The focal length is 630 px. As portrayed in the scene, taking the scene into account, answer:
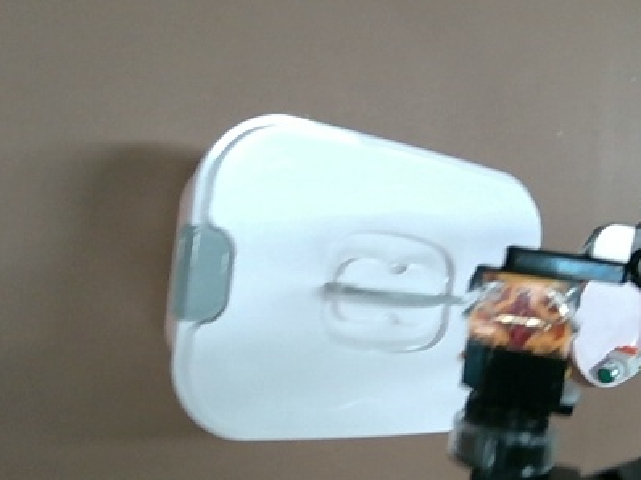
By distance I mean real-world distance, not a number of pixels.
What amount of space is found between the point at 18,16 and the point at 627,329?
80.9 centimetres

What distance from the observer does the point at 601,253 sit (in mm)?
227

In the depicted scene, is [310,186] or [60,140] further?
[60,140]

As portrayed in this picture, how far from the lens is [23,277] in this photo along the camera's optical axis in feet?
1.745

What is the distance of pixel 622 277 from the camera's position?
0.225 m

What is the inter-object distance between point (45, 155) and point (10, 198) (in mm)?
44

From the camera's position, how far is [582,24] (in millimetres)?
796

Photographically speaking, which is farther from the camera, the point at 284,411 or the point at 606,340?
the point at 606,340

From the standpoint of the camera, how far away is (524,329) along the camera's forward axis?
222 millimetres

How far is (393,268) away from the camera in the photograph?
506 millimetres

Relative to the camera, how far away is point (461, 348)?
0.540m

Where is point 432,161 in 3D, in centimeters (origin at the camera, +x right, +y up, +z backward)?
(9.4, 6.5, -51.8)

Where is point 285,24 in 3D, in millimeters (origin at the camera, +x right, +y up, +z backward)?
(-31, 204, -619)

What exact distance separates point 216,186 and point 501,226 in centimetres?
26.2

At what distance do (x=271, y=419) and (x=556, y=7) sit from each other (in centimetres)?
62.5

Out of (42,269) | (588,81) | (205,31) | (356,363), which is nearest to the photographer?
(356,363)

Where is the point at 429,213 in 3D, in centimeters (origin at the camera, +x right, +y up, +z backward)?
(9.1, 2.2, -51.9)

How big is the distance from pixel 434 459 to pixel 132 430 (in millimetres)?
353

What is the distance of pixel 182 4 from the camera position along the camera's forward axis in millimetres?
578

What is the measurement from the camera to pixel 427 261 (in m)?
0.521

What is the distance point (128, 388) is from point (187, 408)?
14.7 cm

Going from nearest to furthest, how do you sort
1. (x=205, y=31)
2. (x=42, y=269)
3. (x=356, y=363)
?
(x=356, y=363)
(x=42, y=269)
(x=205, y=31)

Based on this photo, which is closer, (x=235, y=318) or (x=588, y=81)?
(x=235, y=318)
